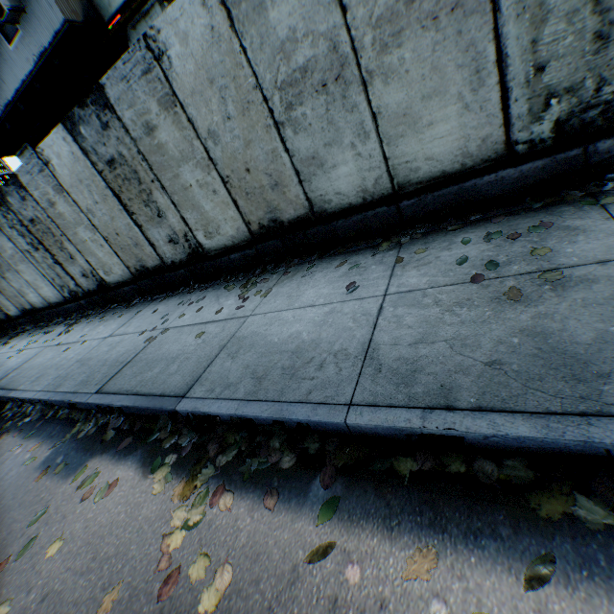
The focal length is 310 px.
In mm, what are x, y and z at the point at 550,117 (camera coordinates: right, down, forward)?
(2361, -1840, 2980)

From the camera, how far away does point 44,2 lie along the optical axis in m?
7.67

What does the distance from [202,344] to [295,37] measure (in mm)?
3662

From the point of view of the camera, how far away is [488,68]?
293 cm

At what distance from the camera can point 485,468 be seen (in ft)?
5.32

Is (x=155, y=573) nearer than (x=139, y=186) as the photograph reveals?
Yes

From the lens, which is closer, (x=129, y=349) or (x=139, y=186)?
(x=129, y=349)

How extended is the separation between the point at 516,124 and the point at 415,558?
12.5 ft

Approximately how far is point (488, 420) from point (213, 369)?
101 inches

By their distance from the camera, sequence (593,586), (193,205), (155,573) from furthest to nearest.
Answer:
(193,205) → (155,573) → (593,586)

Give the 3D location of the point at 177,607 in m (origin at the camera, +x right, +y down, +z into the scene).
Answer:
(-0.73, 1.68, 1.71)

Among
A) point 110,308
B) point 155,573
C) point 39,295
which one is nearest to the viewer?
point 155,573

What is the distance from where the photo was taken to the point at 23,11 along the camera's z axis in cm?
791

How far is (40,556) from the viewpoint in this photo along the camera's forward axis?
7.97 feet

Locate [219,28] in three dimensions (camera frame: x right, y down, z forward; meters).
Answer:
(-1.01, -3.22, 3.55)

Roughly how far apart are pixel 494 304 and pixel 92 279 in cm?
890

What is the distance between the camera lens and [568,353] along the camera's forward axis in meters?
1.76

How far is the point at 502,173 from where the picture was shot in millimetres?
3354

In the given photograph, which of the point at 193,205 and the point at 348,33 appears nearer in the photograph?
the point at 348,33

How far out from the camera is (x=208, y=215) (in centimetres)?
524

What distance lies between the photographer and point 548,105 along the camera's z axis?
9.62ft

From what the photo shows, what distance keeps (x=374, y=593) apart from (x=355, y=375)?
122 cm

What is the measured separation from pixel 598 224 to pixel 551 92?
53.1 inches
